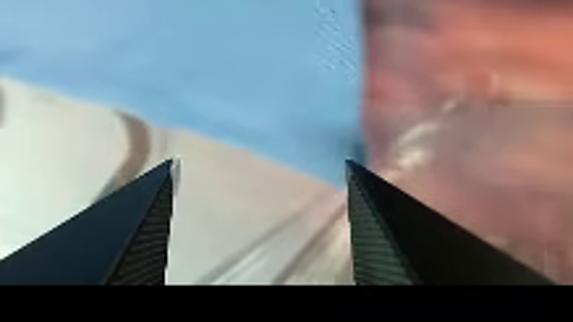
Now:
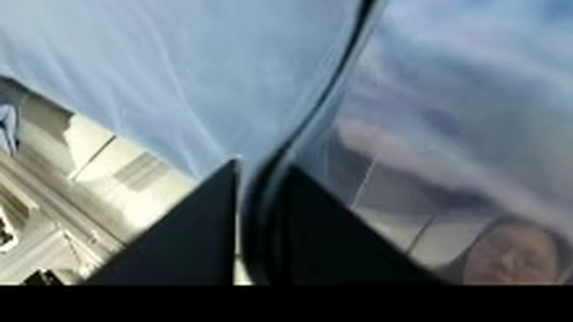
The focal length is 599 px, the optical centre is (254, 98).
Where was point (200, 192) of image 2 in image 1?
on the gripper
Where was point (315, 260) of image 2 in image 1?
on the gripper
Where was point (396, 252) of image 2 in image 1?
on the gripper
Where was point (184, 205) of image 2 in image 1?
on the gripper
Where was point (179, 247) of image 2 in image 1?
on the gripper
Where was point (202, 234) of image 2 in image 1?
on the gripper
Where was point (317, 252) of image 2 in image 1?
on the gripper
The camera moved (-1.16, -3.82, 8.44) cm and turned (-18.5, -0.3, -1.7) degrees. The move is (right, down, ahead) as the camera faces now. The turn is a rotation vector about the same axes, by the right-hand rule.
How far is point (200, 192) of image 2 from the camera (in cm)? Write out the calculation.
Same point in image 1: it moves with the camera, so can't triangulate
Estimated depth ≈ 16.7 cm
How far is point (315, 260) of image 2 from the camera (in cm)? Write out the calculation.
Same point in image 1: it moves with the camera, so can't triangulate
Estimated depth ≈ 14.0 cm
